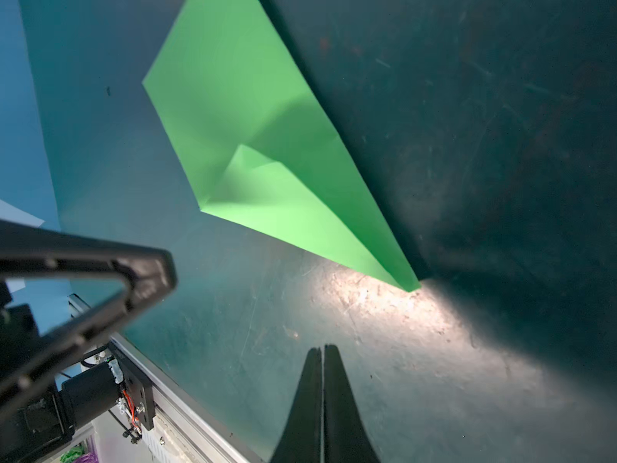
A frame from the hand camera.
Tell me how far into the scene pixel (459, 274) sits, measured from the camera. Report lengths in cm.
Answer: 10.8 cm
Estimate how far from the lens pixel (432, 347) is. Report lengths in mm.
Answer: 121 mm
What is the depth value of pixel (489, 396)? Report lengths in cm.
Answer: 11.0 cm
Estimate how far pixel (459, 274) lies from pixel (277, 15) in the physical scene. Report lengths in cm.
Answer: 15.2 cm
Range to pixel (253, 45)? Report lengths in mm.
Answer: 146 mm
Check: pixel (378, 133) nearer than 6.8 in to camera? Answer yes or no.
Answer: Yes
